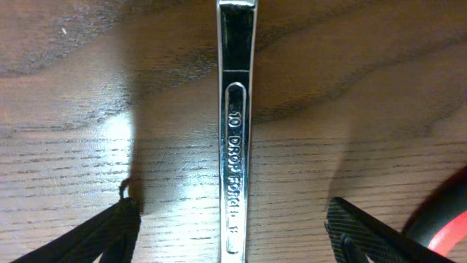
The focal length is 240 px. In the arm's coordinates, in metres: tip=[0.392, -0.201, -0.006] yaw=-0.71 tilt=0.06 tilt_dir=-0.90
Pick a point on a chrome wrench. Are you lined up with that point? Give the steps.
Chrome wrench: at (234, 197)
Going straight down, the gripper lands at: (230, 217)
Gap right in the image ≈ 0.002 m
Gap up in the image ≈ 0.012 m
Image right, in the arm's axes = (cos(yaw), sin(yaw)) = (cos(-0.71), sin(-0.71)) = (0.758, -0.652)
Image up, in the arm's axes = (-sin(yaw), cos(yaw)) = (0.652, 0.758)
Move = gap right × image right + gap up × image up = 0.002 × (0.758, -0.652) + 0.012 × (0.652, 0.758) = (0.009, 0.008) m
New position = tip + move = (0.392, -0.201) + (0.009, 0.008) = (0.401, -0.193) m
Distance to move = √(0.009² + 0.008²) = 0.012 m
Lined up (within 0.02 m)? 0.012 < 0.02, so yes
